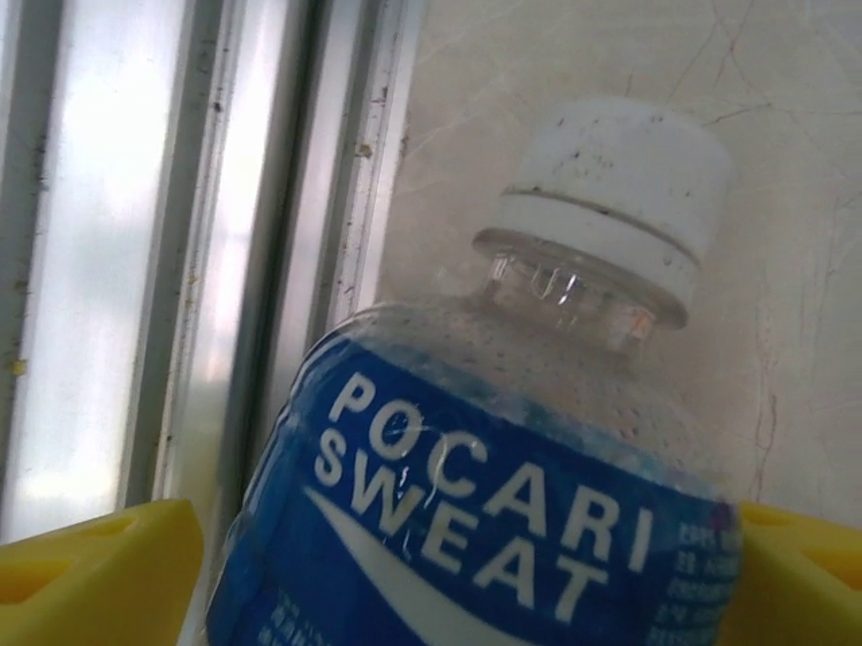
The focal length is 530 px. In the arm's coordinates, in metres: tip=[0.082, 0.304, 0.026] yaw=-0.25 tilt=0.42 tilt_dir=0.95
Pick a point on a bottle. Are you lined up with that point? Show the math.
Bottle: pixel (474, 478)
Going straight down, the gripper lands at: (433, 524)
Offset right in the picture: about 0.000 m
Offset up in the picture: about 0.020 m
Picture right, in the arm's axes = (cos(yaw), sin(yaw)) = (cos(-0.25), sin(-0.25)) = (0.969, -0.247)
Picture up, in the arm's axes = (-sin(yaw), cos(yaw)) = (0.247, 0.969)
Move = offset right * picture right + offset up * picture up = 0.000 * (0.969, -0.247) + 0.020 * (0.247, 0.969) = (0.005, 0.019) m
New position = tip + move = (0.082, 0.304) + (0.005, 0.019) = (0.087, 0.323) m
Distance to move = sqrt(0.005^2 + 0.019^2) = 0.01965 m
Lined up (within 0.02 m)? 0.01965 < 0.02, so yes
